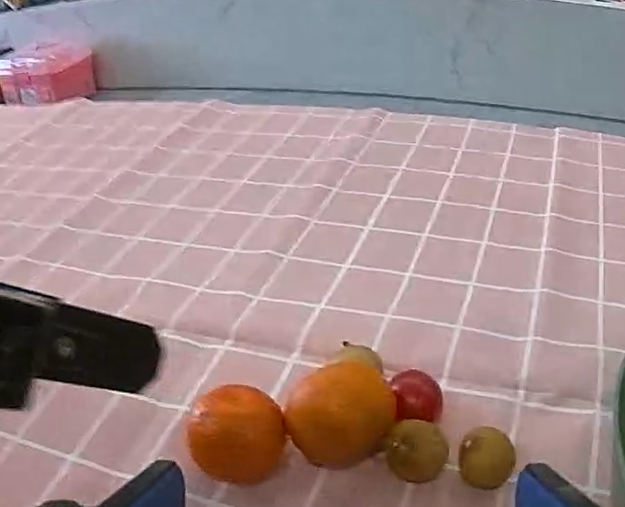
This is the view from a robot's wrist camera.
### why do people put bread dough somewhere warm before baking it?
the warmth helps the yeast work so the dough rises.

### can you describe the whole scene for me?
a pink cloth with white grid lines covers the surface, and a little cluster of orange, red and greenish-brown round fruits sits near the front. dark gripper parts poke in from the left and bottom edges. at the back there's a plain grey surface and a pinkish-red container off to the left.

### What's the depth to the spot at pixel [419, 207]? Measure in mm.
485

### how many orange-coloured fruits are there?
there are two orange-coloured fruits.

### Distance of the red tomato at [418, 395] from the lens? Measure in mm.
298

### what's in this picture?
a small group of round fruits sits on a pink checked cloth, with dark gripper parts showing at the edges.

